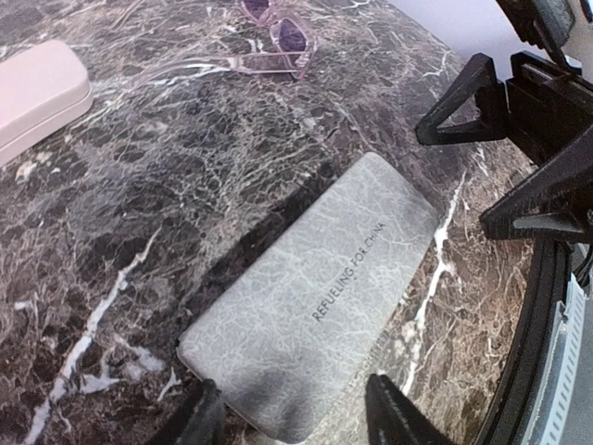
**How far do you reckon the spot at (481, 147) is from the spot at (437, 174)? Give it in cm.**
I'd say 11.8cm.

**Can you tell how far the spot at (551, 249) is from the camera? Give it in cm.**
Approximately 28.6cm.

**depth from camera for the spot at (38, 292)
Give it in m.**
It's about 0.124m away.

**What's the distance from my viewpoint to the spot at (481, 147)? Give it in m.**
Close to 0.318m.

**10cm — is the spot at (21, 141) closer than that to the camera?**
no

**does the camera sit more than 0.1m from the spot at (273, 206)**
yes

